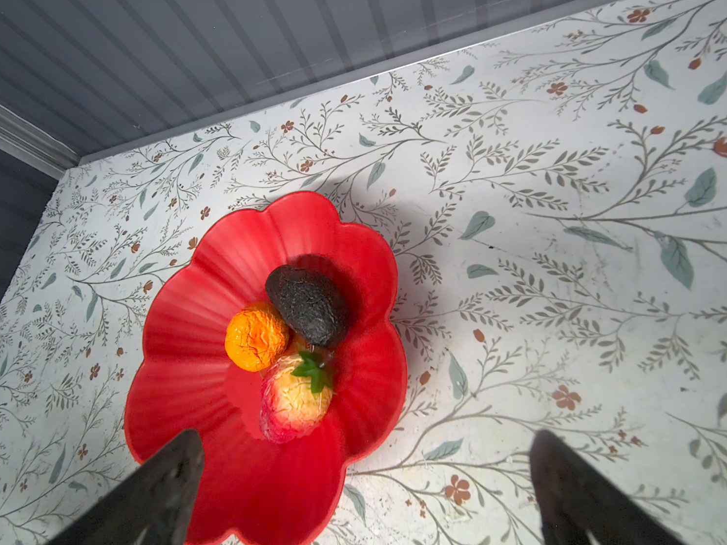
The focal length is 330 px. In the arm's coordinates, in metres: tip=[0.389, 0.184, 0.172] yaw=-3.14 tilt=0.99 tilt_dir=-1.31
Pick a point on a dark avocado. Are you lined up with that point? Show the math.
Dark avocado: at (307, 300)
Spot straight below the gripper: (448, 444)
Offset right in the image ≈ -0.088 m
Offset up in the image ≈ 0.092 m
Image right, in the arm's axes = (cos(yaw), sin(yaw)) = (cos(-3.14), sin(-3.14)) = (-1.000, -0.002)
Image up, in the arm's axes = (-sin(yaw), cos(yaw)) = (0.002, -1.000)
Move = offset right * image right + offset up * image up = -0.088 * (-1.000, -0.002) + 0.092 * (0.002, -1.000) = (0.088, -0.092) m
Goal = tip + move = (0.389, 0.184) + (0.088, -0.092) = (0.477, 0.092) m
Length of the move = sqrt(0.088^2 + (-0.092)^2) = 0.127 m
Lined up (within 0.02 m)? 0.127 >= 0.02, so no
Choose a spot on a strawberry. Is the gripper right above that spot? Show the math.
Strawberry: at (298, 381)
Spot straight below the gripper: (448, 444)
Offset right in the image ≈ -0.095 m
Offset up in the image ≈ 0.038 m
Image right, in the arm's axes = (cos(yaw), sin(yaw)) = (cos(-3.14), sin(-3.14)) = (-1.000, -0.002)
Image up, in the arm's axes = (-sin(yaw), cos(yaw)) = (0.002, -1.000)
Move = offset right * image right + offset up * image up = -0.095 * (-1.000, -0.002) + 0.038 * (0.002, -1.000) = (0.095, -0.038) m
Goal = tip + move = (0.389, 0.184) + (0.095, -0.038) = (0.484, 0.146) m
Length of the move = sqrt(0.095^2 + (-0.038)^2) = 0.102 m
Lined up (within 0.02 m)? 0.102 >= 0.02, so no
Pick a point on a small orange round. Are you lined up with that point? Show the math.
Small orange round: at (259, 332)
Spot straight below the gripper: (448, 444)
Offset right in the image ≈ -0.138 m
Offset up in the image ≈ 0.076 m
Image right, in the arm's axes = (cos(yaw), sin(yaw)) = (cos(-3.14), sin(-3.14)) = (-1.000, -0.002)
Image up, in the arm's axes = (-sin(yaw), cos(yaw)) = (0.002, -1.000)
Move = offset right * image right + offset up * image up = -0.138 * (-1.000, -0.002) + 0.076 * (0.002, -1.000) = (0.138, -0.076) m
Goal = tip + move = (0.389, 0.184) + (0.138, -0.076) = (0.527, 0.108) m
Length of the move = sqrt(0.138^2 + (-0.076)^2) = 0.158 m
Lined up (within 0.02 m)? 0.158 >= 0.02, so no
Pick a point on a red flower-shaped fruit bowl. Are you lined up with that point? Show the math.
Red flower-shaped fruit bowl: at (272, 487)
Spot straight below the gripper: (448, 444)
Offset right in the image ≈ -0.124 m
Offset up in the image ≈ -0.025 m
Image right, in the arm's axes = (cos(yaw), sin(yaw)) = (cos(-3.14), sin(-3.14)) = (-1.000, -0.002)
Image up, in the arm's axes = (-sin(yaw), cos(yaw)) = (0.002, -1.000)
Move = offset right * image right + offset up * image up = -0.124 * (-1.000, -0.002) + (-0.025) * (0.002, -1.000) = (0.124, 0.025) m
Goal = tip + move = (0.389, 0.184) + (0.124, 0.025) = (0.513, 0.209) m
Length of the move = sqrt(0.124^2 + 0.025^2) = 0.126 m
Lined up (within 0.02 m)? 0.126 >= 0.02, so no
